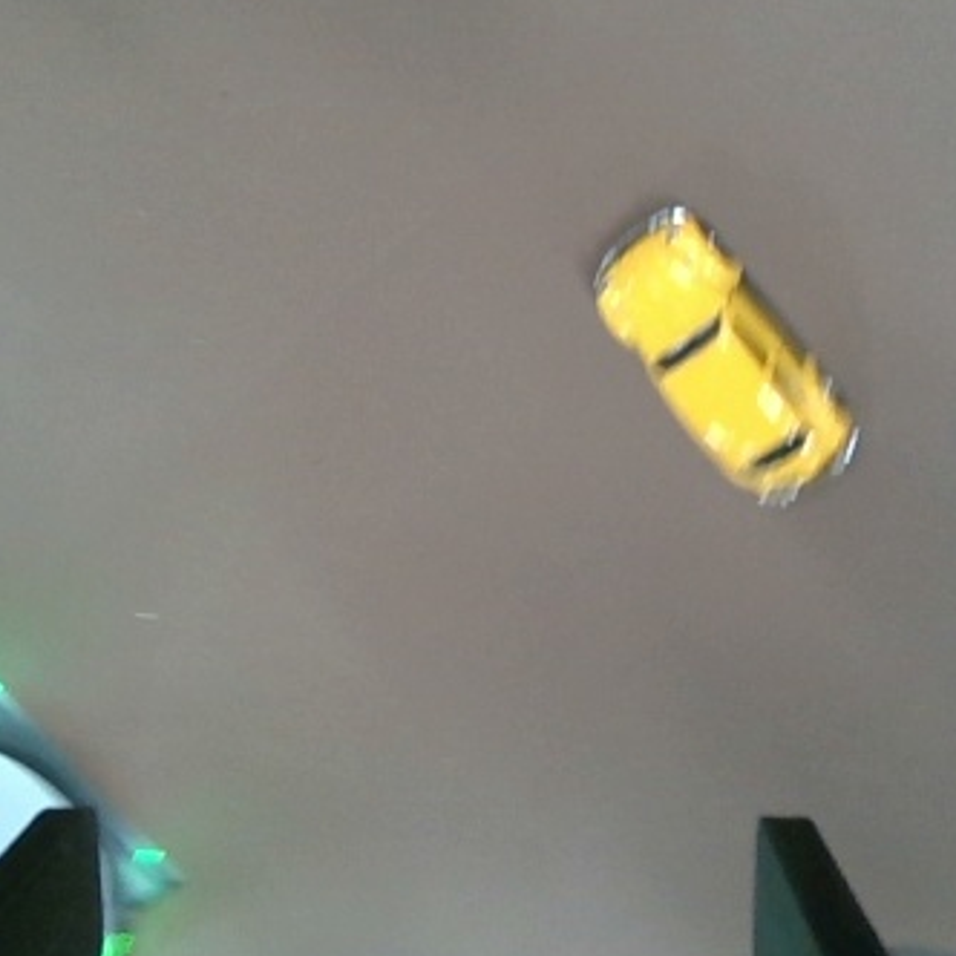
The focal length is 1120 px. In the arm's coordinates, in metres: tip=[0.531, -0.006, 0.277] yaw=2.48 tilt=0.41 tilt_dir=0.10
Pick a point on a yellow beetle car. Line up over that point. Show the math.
Yellow beetle car: pixel (729, 370)
Spot straight below the gripper: (687, 340)
Error right in the picture ~ 0.015 m
Error up in the picture ~ -0.009 m
Picture right, in the arm's axes = (cos(yaw), sin(yaw)) = (cos(2.48), sin(2.48)) = (-0.789, 0.614)
Picture up, in the arm's axes = (-sin(yaw), cos(yaw)) = (-0.614, -0.789)
Move = error right * picture right + error up * picture up = 0.015 * (-0.789, 0.614) + (-0.009) * (-0.614, -0.789) = (-0.006, 0.016) m
Goal = tip + move = (0.531, -0.006) + (-0.006, 0.016) = (0.525, 0.010) m
Distance to move = sqrt((-0.006)**2 + 0.016**2) = 0.017 m
Lined up already (within 0.02 m)? 0.017 < 0.02, so yes
